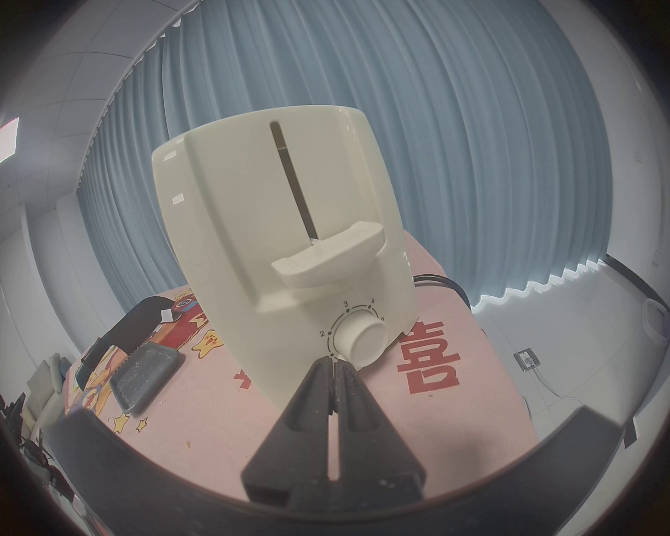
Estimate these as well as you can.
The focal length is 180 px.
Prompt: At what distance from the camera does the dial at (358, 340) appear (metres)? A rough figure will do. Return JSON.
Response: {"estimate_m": 0.09}

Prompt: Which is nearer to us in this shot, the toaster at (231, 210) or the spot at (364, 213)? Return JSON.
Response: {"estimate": "toaster at (231, 210)"}

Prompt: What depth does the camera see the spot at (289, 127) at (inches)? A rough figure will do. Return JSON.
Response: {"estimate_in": 3}

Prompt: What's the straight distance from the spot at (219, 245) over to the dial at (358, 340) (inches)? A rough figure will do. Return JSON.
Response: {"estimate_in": 3}

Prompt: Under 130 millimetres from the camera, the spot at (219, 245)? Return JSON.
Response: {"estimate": true}

